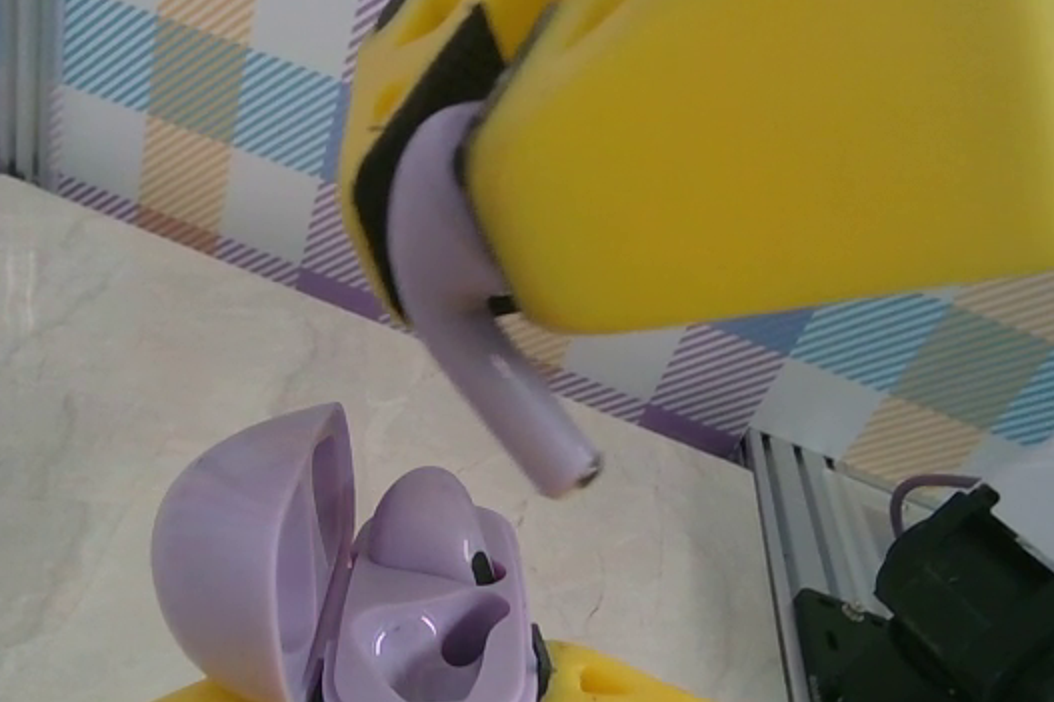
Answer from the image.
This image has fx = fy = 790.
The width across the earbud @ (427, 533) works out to 1.2 cm.
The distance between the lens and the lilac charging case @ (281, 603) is 7.1 cm.
